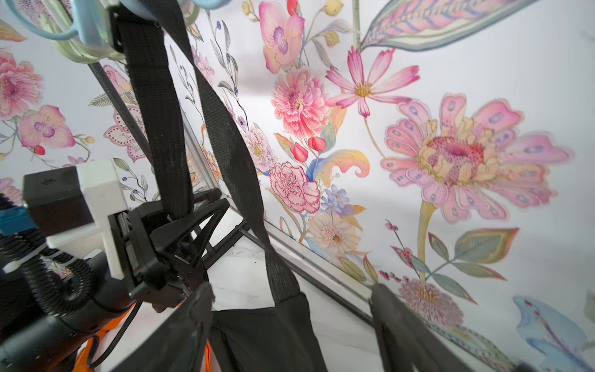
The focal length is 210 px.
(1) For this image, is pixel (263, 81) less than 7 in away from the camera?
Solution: Nope.
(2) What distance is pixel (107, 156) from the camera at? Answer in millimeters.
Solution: About 581 mm.
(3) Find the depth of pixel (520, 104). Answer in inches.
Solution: About 6.6 in.
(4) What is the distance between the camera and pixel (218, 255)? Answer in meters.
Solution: About 0.548 m.
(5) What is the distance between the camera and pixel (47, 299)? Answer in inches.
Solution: About 6.6 in.
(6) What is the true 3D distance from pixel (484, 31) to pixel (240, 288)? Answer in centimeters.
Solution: About 53.7 cm.
